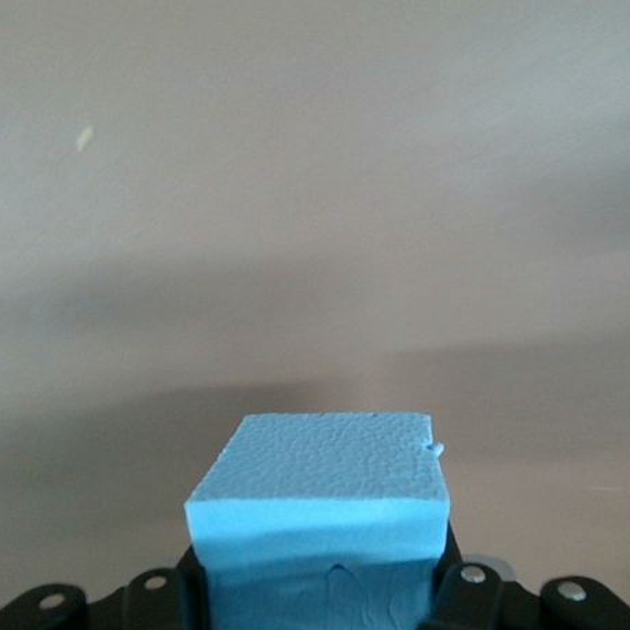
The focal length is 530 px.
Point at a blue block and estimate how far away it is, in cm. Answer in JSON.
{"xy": [317, 515], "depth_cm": 11.2}
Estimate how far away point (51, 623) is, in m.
0.099
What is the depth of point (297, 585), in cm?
11.6
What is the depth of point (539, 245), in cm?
24.6
